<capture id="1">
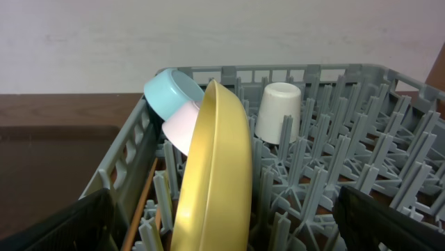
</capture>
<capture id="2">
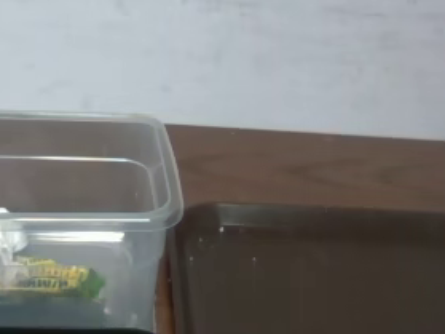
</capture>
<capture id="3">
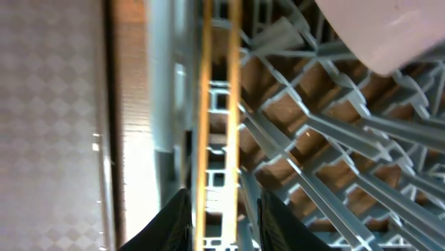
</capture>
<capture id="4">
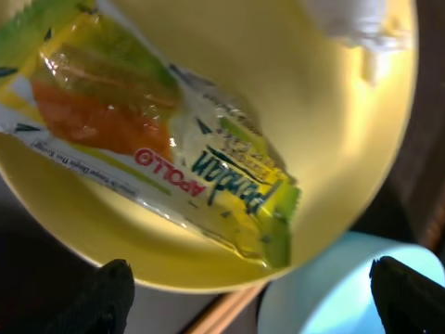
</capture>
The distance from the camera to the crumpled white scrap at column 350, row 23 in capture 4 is 5.3 inches.
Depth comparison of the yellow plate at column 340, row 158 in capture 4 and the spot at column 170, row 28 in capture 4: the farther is the yellow plate at column 340, row 158 in capture 4.
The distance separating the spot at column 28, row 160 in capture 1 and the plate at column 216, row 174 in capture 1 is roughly 17.0 inches.
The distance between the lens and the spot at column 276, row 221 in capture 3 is 2.7 inches.
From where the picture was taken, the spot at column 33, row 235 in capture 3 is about 8.3 inches away.
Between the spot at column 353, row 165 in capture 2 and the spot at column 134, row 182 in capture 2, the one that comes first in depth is the spot at column 134, row 182 in capture 2.
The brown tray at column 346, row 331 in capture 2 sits 13.7 inches from the camera.
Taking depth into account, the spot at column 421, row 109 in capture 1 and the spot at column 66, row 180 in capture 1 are 23.4 inches apart.
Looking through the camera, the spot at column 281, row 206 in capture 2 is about 17.8 inches away.
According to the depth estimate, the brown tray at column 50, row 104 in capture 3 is 7.3 inches from the camera.
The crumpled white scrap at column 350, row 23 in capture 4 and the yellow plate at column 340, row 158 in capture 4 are 2.7 inches apart.
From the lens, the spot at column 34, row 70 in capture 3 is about 7.1 inches away.
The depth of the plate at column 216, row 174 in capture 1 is 3.3 inches.
